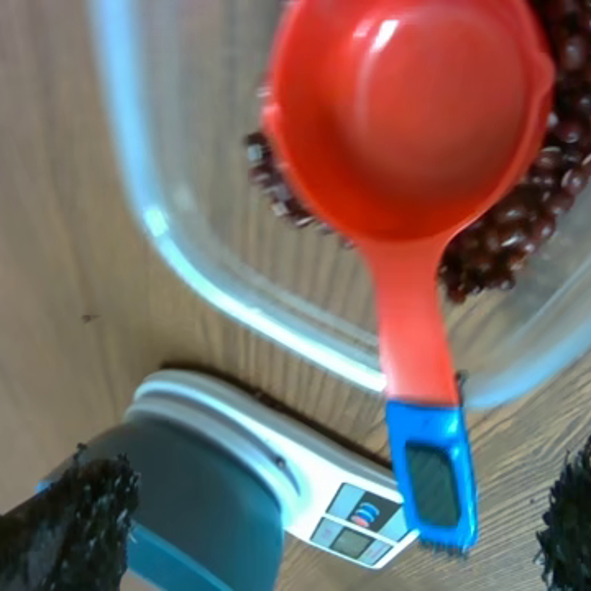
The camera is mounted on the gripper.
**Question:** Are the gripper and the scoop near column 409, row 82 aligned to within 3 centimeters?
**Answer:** No.

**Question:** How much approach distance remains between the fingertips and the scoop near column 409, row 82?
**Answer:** 0.069 meters.

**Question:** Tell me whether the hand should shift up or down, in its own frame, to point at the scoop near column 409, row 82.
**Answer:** Up.

